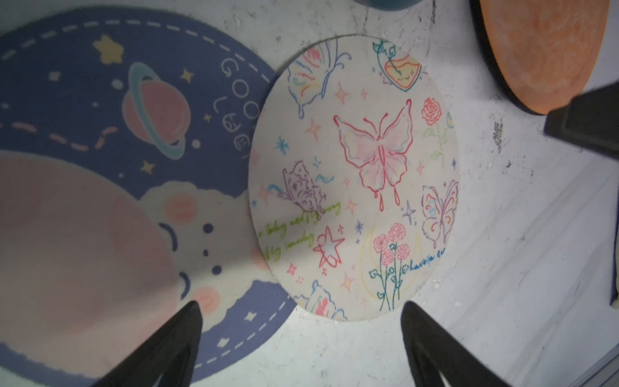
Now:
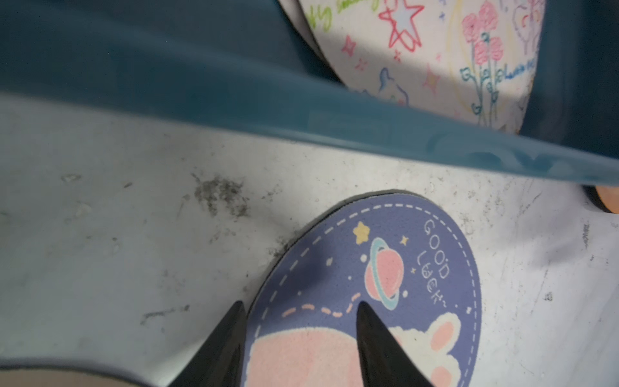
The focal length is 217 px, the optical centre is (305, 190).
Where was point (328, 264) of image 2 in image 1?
[53, 79]
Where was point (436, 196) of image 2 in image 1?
[240, 32]
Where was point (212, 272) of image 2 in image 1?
out of view
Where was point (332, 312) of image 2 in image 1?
[70, 143]
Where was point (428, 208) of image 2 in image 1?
[225, 43]
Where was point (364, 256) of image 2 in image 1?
[117, 82]
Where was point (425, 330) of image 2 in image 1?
[235, 195]
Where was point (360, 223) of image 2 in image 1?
[105, 36]
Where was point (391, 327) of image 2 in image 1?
[175, 181]
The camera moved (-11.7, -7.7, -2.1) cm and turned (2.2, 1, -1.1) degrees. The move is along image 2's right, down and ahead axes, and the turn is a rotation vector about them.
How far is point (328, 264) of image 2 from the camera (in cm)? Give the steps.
In image 1: (53, 79)
Lens distortion: small
With the camera's turn undone = (53, 79) rotated by (-2.2, -1, 1.1) degrees = (51, 82)
Shift in x = 51 - 328 = -277 px
Pixels from centre = 51 - 305 = -254 px
Depth = (focal length · move right - pixels from centre · move ahead) / shift = (217 · (-11.7) - (-254) · (-2.1)) / (-277) = (-2538.9 - 533.4) / (-277) = -3072.3 / (-277) = 11.1 cm
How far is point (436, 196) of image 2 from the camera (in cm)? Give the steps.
In image 1: (240, 32)
Lens distortion: small, but non-square pixels can throw off triangulation
Depth by eye ≈ 13.6 cm
